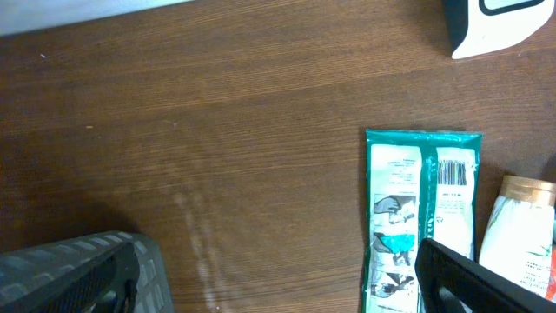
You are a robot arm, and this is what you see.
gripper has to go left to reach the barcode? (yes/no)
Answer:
No.
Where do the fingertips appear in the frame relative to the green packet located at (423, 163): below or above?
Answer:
Below.
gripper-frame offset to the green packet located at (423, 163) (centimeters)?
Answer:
Right by 17.8 centimetres, then down by 8.7 centimetres, then forward by 23.7 centimetres.
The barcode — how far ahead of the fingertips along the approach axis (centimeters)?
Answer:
Roughly 23.3 centimetres.
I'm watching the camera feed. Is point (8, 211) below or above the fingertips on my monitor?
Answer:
Above.
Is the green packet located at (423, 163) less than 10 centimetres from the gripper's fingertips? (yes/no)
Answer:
No.
